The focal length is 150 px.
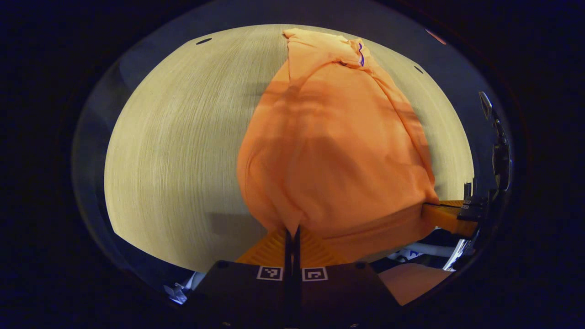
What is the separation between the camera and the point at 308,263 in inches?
3.01

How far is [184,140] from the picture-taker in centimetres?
15.3

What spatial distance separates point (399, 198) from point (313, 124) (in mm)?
178

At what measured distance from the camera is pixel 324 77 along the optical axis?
0.680 ft

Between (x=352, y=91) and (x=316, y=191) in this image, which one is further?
(x=352, y=91)

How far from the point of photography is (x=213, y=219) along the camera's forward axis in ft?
0.46

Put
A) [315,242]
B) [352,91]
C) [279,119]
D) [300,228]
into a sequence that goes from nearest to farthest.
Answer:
1. [315,242]
2. [300,228]
3. [279,119]
4. [352,91]

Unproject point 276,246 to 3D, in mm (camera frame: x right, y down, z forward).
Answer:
(-13, 70, 101)

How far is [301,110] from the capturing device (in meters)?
0.18

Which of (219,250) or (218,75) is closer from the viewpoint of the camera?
(219,250)

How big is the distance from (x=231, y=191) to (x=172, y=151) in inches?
4.34

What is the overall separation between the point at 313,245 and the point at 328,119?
0.558 ft

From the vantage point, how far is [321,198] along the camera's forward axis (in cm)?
15.5

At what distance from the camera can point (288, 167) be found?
15.8cm

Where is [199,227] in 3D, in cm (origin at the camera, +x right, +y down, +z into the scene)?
(-11.1, 8.1, 13.6)

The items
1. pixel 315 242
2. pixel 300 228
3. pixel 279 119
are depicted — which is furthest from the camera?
pixel 279 119

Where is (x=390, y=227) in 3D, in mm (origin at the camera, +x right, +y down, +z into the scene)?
(150, 103, 169)

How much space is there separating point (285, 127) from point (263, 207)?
10.7 cm

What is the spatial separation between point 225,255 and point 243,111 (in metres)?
0.21

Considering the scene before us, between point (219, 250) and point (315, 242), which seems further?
point (219, 250)

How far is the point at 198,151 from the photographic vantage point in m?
0.15

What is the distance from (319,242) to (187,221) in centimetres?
15.4

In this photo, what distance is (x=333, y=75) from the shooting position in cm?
21.6
